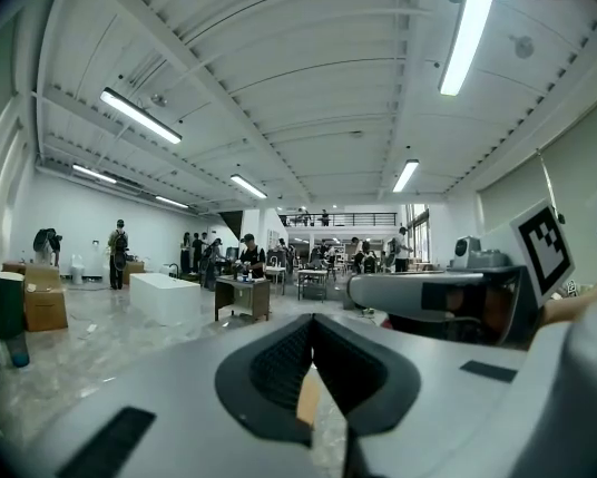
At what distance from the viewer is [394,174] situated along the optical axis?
9.918 ft

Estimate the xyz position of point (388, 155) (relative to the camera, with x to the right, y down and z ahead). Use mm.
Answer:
(1488, -1408, 2409)

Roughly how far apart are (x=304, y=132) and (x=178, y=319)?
343.5 cm

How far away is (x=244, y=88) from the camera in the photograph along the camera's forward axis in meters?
1.425

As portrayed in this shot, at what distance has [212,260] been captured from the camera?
4.858 m

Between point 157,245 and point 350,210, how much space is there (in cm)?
616.8

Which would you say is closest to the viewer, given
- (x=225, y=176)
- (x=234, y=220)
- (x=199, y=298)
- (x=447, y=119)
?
(x=447, y=119)

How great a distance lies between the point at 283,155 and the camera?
9.198ft

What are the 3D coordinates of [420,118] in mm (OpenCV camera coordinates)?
(1527, -1538, 1536)

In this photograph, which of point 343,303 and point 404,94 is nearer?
point 404,94

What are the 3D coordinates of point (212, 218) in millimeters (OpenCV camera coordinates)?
(-3053, -694, 5629)

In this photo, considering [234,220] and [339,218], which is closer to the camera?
[339,218]

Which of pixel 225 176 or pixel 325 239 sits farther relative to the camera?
pixel 325 239

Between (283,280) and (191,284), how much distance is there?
256.1 cm

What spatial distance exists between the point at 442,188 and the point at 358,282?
16.512 ft

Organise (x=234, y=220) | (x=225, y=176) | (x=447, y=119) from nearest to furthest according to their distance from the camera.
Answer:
(x=447, y=119)
(x=225, y=176)
(x=234, y=220)

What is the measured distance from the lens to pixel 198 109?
166.8cm

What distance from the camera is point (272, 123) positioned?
2.003 meters

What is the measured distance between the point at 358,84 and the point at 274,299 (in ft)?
14.550

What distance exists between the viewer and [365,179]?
349.2 centimetres

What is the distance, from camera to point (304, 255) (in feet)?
16.427

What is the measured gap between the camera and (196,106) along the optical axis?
1608 mm

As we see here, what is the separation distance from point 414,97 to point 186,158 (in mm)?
3805
